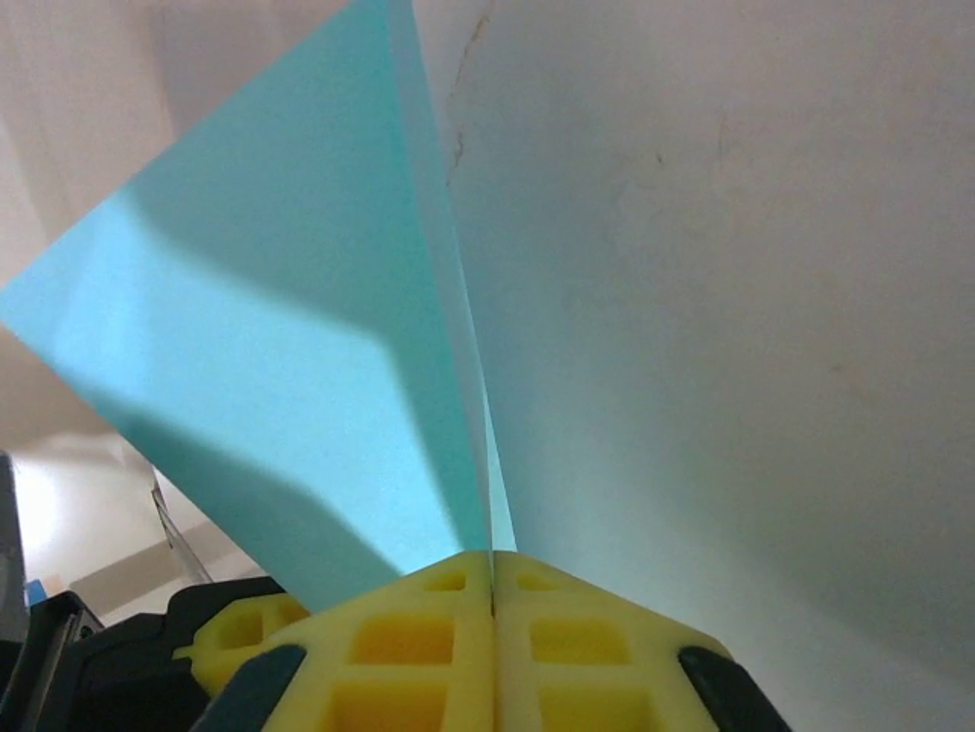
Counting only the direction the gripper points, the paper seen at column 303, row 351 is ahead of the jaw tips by 5 cm.
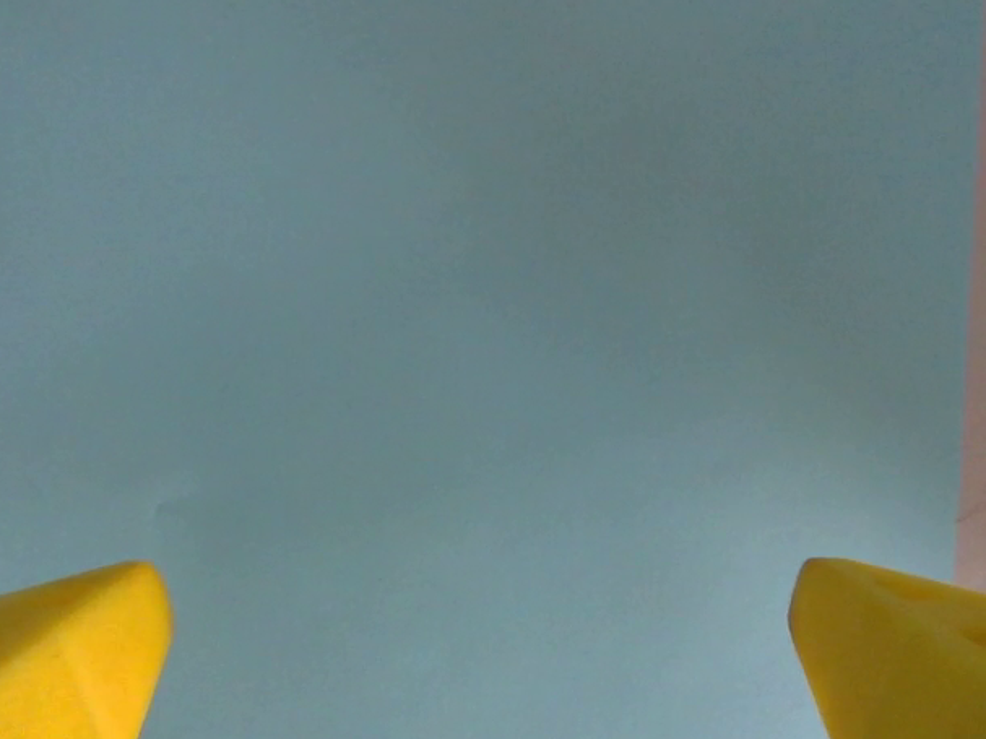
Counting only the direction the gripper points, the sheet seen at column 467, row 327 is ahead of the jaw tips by 4 cm.
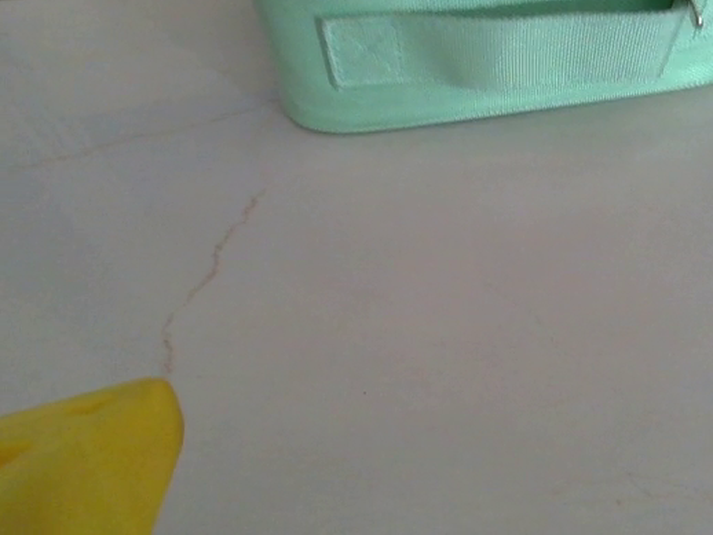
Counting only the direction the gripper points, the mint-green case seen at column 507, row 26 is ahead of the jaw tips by 15 cm.
